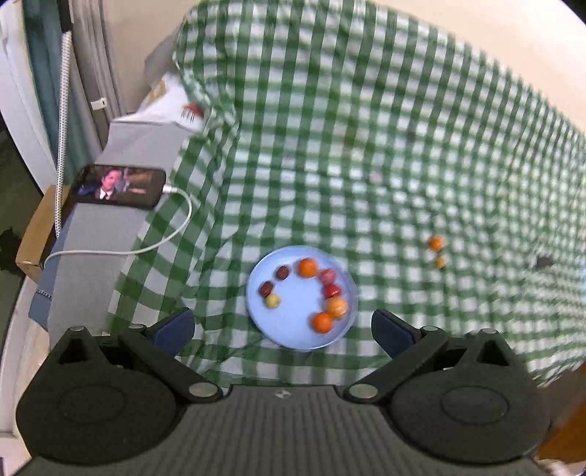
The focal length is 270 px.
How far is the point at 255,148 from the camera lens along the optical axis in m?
0.68

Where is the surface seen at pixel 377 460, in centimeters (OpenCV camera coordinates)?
(1.7, 4.0, 3.6)

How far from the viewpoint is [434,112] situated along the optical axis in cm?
61.6

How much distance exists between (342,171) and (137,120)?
1.678ft

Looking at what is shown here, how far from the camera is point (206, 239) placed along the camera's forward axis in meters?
0.47

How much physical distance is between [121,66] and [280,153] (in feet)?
2.34

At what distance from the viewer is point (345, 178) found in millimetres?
683

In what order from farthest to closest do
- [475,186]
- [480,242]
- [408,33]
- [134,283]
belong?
[475,186] > [480,242] > [408,33] > [134,283]

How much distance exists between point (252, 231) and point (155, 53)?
0.59 m

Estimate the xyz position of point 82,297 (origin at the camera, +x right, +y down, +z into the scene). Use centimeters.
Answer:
(-25.5, 6.8, 27.0)

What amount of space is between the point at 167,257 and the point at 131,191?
117 millimetres

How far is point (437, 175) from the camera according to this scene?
0.70 m

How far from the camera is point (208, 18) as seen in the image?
0.47m

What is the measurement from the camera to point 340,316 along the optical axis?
0.46 meters

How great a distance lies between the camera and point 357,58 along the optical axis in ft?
1.77

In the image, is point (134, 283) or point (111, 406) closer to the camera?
point (111, 406)

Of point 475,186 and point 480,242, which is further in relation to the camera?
point 475,186

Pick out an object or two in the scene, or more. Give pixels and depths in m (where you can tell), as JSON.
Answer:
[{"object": "cloth", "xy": [366, 147], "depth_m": 0.677}, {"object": "light blue plate", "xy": [293, 330], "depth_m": 0.455}, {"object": "small yellow fruit", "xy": [440, 261], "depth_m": 0.578}, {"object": "phone", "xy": [119, 186], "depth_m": 0.356}, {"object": "white cable", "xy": [190, 210]}]
